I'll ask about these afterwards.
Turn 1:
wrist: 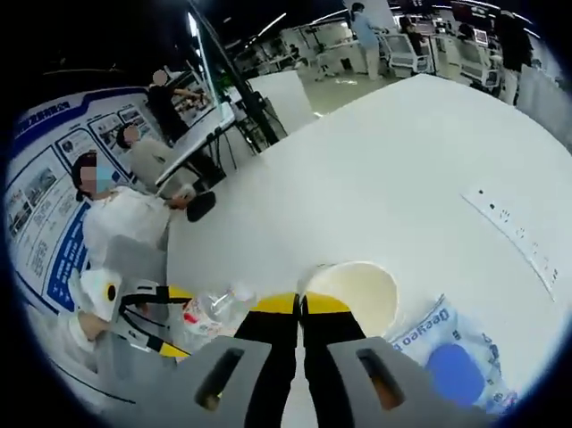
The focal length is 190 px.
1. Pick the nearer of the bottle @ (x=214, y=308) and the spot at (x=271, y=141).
bottle @ (x=214, y=308)
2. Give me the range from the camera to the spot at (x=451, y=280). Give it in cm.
15.8
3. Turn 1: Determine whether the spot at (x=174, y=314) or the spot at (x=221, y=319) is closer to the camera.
spot at (x=221, y=319)
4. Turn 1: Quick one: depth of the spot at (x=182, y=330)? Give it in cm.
24.3
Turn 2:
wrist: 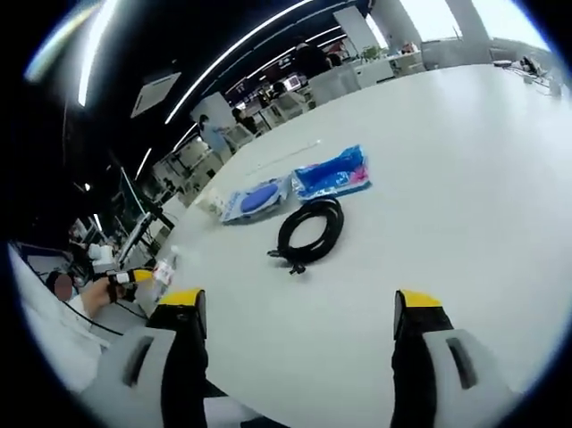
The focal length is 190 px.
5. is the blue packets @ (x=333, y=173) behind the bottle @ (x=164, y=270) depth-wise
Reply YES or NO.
NO
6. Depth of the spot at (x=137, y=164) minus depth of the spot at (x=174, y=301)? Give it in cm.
395.2
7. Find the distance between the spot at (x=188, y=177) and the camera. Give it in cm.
475.7
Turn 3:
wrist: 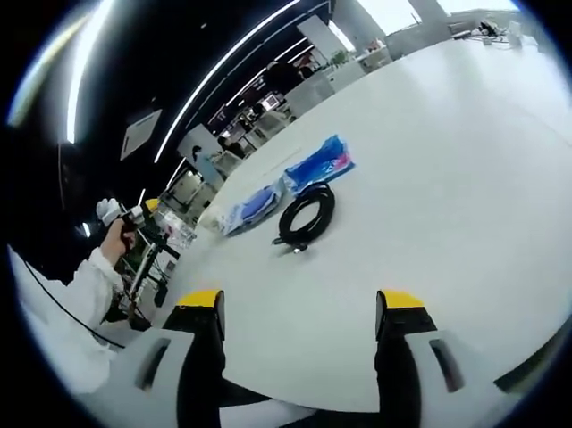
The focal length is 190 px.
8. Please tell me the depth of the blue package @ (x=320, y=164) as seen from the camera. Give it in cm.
34.1
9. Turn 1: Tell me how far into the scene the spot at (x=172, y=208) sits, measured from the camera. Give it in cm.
80.4
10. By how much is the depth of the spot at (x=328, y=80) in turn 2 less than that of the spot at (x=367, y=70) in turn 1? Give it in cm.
157.0
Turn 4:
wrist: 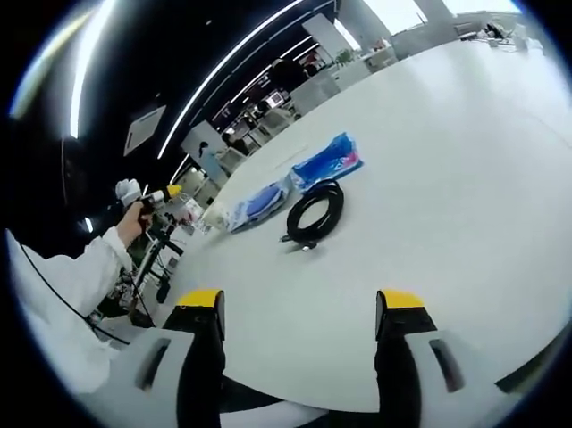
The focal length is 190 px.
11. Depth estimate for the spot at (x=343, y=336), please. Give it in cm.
13.0
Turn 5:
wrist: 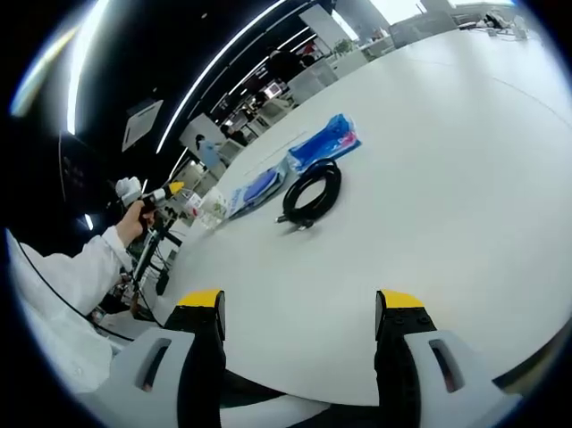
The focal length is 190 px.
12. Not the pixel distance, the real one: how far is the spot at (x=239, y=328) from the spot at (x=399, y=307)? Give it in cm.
18.9
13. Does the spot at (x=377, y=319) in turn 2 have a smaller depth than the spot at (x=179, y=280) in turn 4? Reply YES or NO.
YES
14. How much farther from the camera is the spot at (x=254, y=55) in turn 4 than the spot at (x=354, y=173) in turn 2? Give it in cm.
394.4
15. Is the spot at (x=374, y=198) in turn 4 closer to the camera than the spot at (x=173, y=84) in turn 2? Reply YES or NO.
YES
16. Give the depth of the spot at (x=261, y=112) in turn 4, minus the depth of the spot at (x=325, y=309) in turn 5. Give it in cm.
252.5
